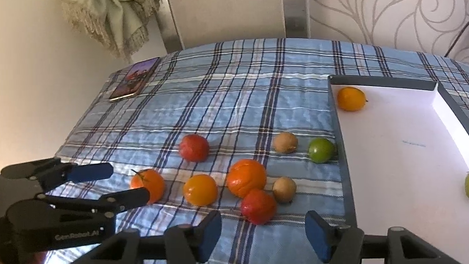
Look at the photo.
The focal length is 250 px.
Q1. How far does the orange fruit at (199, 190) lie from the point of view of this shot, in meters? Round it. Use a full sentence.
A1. The estimated depth of the orange fruit at (199, 190) from the camera is 0.23 m.

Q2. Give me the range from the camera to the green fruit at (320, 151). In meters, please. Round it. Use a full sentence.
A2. From the lens, the green fruit at (320, 151) is about 0.25 m away.

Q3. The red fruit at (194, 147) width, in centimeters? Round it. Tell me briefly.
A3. The red fruit at (194, 147) is roughly 3 cm across.

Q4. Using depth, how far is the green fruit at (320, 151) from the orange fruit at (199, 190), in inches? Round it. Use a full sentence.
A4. The straight-line distance between the green fruit at (320, 151) and the orange fruit at (199, 190) is 5 in.

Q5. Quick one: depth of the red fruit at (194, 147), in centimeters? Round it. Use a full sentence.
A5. The distance between the lens and the red fruit at (194, 147) is 26 cm.

